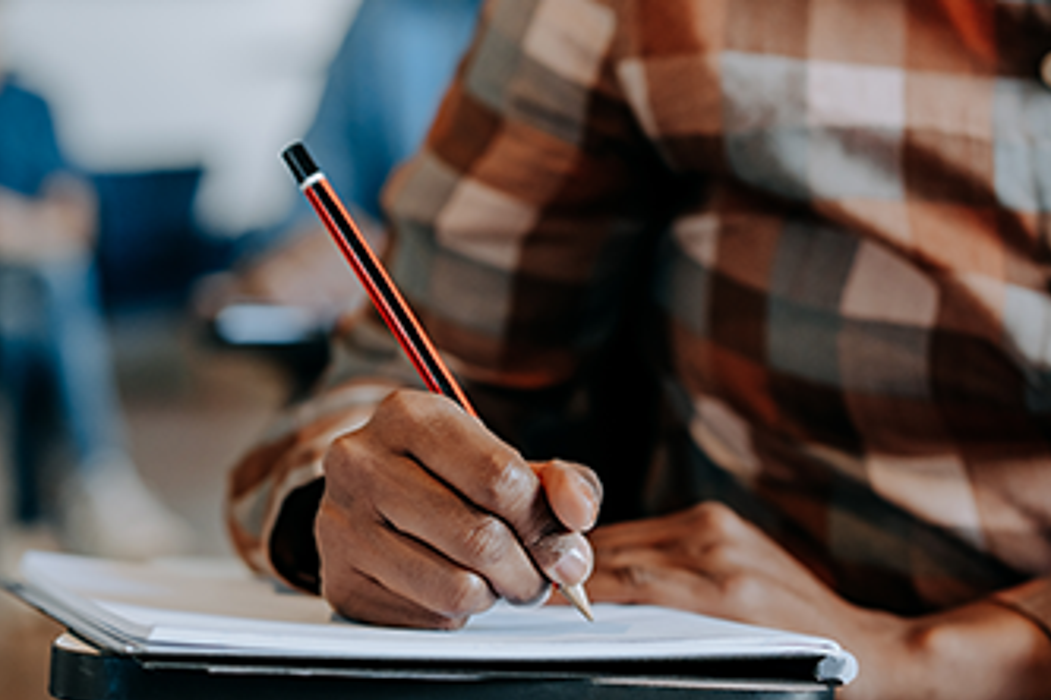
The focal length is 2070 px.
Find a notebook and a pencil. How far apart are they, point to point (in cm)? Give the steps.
Notebook: pixel (336, 641), depth ~ 59.5 cm
Pencil: pixel (389, 301), depth ~ 67.0 cm
Offset across the image ~ 10.6 cm
Depth offset = 67.0 - 59.5 = 7.5 cm
Distance = sqrt(offset across the image**2 + depth offset**2) = sqrt(10.6**2 + 7.5**2) = 13.0 cm
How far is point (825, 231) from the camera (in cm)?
85.3
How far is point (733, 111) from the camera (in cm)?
83.3
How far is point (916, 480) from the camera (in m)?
0.84
